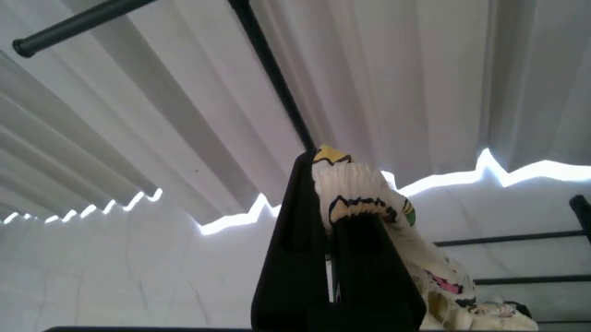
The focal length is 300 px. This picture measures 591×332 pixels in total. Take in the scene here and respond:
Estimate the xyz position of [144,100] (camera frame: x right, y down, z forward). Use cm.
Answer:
(-48.1, -21.9, 96.7)

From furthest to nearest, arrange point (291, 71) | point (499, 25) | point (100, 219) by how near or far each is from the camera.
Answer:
point (100, 219), point (291, 71), point (499, 25)

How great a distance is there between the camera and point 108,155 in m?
1.500

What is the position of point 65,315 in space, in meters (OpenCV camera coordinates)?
(-1.198, 0.772, 1.567)

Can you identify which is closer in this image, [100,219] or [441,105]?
[441,105]

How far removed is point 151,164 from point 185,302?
2.185ft

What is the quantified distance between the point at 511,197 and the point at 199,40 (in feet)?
4.002

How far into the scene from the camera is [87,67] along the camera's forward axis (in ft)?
2.864

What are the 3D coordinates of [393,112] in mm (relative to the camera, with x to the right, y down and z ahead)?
(335, -190, 1004)

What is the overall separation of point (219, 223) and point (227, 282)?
1.010ft

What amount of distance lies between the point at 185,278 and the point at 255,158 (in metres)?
0.713

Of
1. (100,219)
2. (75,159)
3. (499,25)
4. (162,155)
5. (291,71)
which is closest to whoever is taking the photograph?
(499,25)

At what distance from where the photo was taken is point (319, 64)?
909 mm

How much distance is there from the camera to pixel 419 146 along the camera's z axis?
1120 mm

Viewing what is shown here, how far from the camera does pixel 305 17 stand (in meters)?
0.799

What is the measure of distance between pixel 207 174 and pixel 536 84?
45.75 inches

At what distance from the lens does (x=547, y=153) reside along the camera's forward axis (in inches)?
41.94

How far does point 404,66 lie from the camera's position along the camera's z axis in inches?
34.13

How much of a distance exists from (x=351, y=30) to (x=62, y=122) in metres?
1.280

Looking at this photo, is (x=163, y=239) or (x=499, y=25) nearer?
(x=499, y=25)

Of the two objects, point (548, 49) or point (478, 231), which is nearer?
point (548, 49)

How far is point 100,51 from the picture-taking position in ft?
2.750

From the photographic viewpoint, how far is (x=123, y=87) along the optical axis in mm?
927
